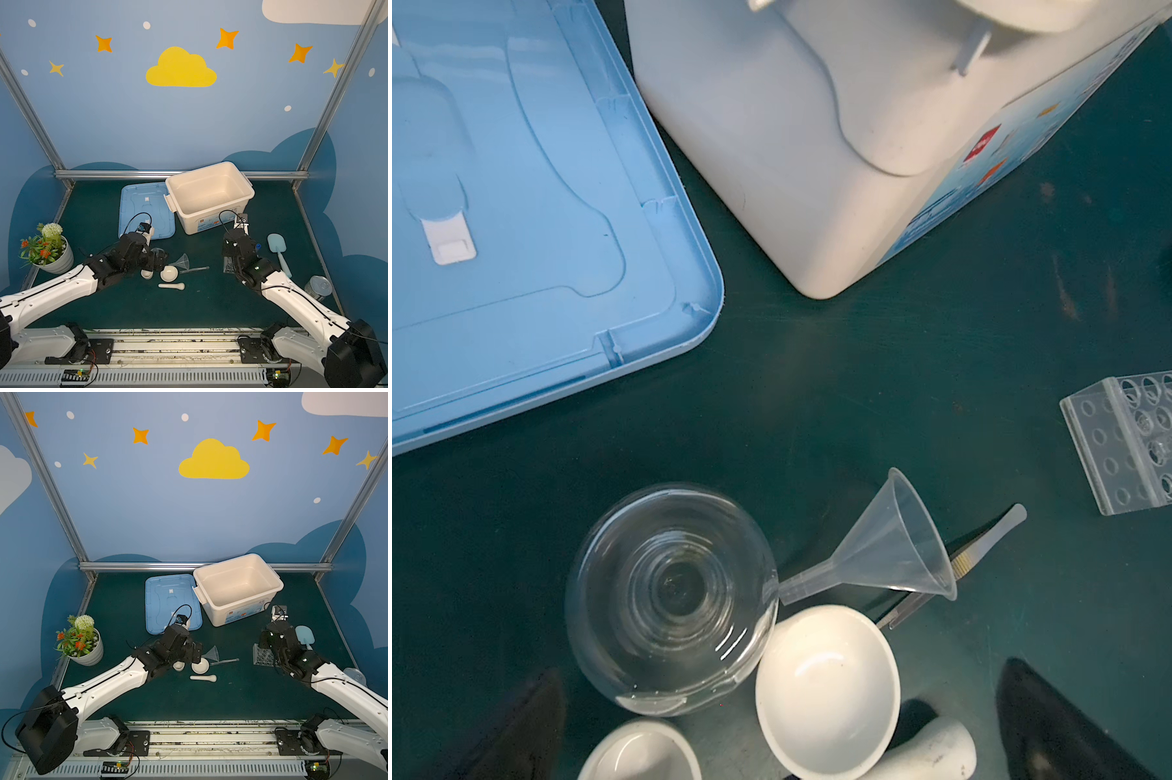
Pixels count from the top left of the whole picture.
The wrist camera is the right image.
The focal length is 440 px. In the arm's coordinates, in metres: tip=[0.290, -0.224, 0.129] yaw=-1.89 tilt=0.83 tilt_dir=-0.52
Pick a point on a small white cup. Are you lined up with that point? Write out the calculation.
Small white cup: at (641, 753)
Where the gripper would land, going straight down: (730, 641)
Offset right in the image ≈ -0.029 m
Offset up in the image ≈ -0.037 m
Image right, in the arm's axes = (cos(yaw), sin(yaw)) = (cos(-1.89), sin(-1.89)) = (-0.314, -0.949)
Image up, in the arm's axes = (-sin(yaw), cos(yaw)) = (0.949, -0.314)
Move = offset right × image right + offset up × image up = -0.029 × (-0.314, -0.949) + (-0.037) × (0.949, -0.314) = (-0.026, 0.039) m
New position = tip + move = (0.290, -0.224) + (-0.026, 0.039) = (0.264, -0.185) m
Length of the move = √((-0.026)² + 0.039²) = 0.047 m
Lined up (within 0.02 m)? 0.047 ≥ 0.02, so no
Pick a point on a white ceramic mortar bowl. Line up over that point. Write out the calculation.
White ceramic mortar bowl: at (826, 689)
Where the gripper would land, going straight down: (730, 641)
Offset right in the image ≈ 0.049 m
Offset up in the image ≈ -0.023 m
Image right, in the arm's axes = (cos(yaw), sin(yaw)) = (cos(-1.89), sin(-1.89)) = (-0.314, -0.949)
Image up, in the arm's axes = (-sin(yaw), cos(yaw)) = (0.949, -0.314)
Move = offset right × image right + offset up × image up = 0.049 × (-0.314, -0.949) + (-0.023) × (0.949, -0.314) = (-0.037, -0.039) m
New position = tip + move = (0.290, -0.224) + (-0.037, -0.039) = (0.253, -0.263) m
Length of the move = √((-0.037)² + (-0.039)²) = 0.054 m
Lined up already (within 0.02 m)? 0.054 ≥ 0.02, so no
